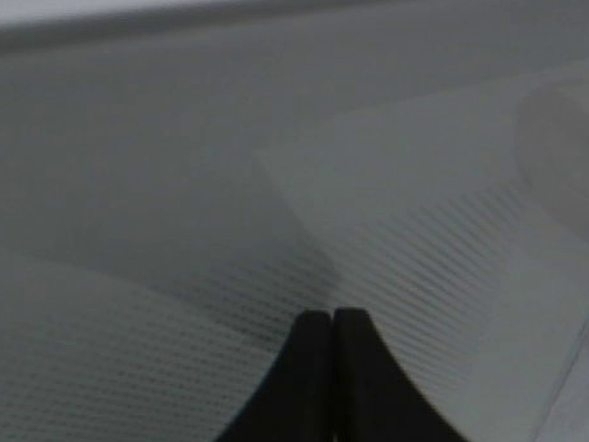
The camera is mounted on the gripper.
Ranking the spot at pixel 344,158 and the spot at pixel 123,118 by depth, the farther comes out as the spot at pixel 344,158.
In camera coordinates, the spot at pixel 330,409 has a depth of 10 centimetres.
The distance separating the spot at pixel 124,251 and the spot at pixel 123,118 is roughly 2 centimetres.
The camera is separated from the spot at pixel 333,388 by 10 centimetres.
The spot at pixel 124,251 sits 10 centimetres from the camera.
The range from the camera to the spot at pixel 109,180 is 9 centimetres.
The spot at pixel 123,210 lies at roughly 10 centimetres from the camera.
